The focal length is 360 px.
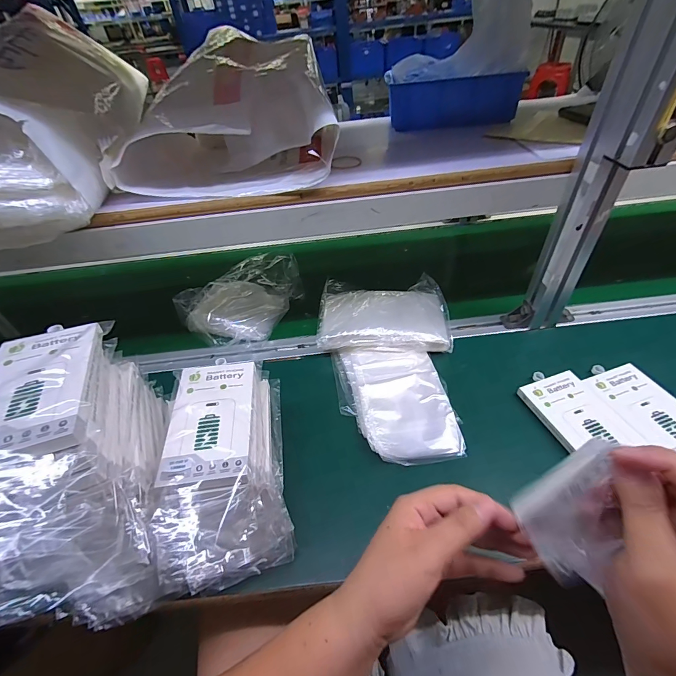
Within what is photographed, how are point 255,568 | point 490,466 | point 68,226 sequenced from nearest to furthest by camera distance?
1. point 255,568
2. point 68,226
3. point 490,466

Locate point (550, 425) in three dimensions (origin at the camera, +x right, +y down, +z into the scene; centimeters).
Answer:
(24.9, 10.3, 41.8)

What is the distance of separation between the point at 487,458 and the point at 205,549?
33.0 centimetres

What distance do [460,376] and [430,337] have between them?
2.66 inches

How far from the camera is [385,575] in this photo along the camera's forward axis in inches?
8.79

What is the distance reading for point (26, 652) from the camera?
2.495ft

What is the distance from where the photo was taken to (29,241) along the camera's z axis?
1.258 ft

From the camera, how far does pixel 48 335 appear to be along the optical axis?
32.7 cm

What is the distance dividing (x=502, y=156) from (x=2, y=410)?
0.572 m

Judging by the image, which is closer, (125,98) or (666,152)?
(666,152)

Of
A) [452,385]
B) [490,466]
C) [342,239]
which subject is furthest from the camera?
[342,239]

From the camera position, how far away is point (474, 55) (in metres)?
0.487

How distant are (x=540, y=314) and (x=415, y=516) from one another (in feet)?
1.313

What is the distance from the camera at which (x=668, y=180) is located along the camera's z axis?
84.6cm

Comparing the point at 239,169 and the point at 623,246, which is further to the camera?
the point at 623,246

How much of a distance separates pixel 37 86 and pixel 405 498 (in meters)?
0.590

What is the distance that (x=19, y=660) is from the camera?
74.1cm

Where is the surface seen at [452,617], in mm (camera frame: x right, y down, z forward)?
(133, 323, 413)

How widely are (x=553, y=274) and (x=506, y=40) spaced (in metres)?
0.327

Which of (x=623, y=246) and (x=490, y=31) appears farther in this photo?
(x=623, y=246)

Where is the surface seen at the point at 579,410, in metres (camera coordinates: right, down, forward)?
(0.286, 0.087, 0.423)

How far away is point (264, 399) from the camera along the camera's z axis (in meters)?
0.395

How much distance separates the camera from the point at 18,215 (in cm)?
35.8
